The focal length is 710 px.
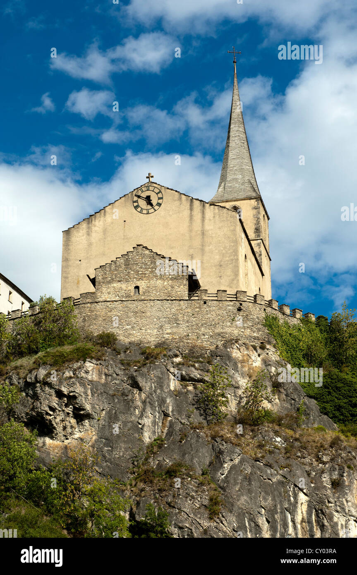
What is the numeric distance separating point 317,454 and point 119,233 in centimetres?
2381

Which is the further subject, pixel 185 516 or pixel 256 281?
pixel 256 281

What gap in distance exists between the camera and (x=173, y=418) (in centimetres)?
4188

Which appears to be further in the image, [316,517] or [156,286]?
[156,286]

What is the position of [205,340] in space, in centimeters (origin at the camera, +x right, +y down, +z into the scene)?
(182, 351, 4694)

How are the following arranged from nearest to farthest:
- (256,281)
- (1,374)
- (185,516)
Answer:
(185,516), (1,374), (256,281)

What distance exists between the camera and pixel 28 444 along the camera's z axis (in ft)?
131

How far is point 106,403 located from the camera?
41.7m

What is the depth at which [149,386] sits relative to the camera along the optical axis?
140 ft

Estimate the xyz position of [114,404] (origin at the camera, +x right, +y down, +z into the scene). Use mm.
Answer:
(-3794, 6938, 41750)

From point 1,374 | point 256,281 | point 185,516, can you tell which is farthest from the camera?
point 256,281

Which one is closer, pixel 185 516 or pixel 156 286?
pixel 185 516

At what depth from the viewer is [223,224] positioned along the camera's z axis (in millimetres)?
53625

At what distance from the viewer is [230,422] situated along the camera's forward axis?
4225 centimetres

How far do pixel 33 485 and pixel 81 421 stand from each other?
183 inches

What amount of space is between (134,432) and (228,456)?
5613mm

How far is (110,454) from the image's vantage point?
3975cm

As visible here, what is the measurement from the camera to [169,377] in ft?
143

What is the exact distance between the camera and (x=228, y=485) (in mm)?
38125

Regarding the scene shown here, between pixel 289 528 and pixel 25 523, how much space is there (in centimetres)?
1385

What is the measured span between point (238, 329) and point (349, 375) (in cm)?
852

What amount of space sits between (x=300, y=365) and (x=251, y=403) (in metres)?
7.10

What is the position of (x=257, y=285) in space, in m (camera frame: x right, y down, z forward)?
(6.96, -0.16, 62.16)
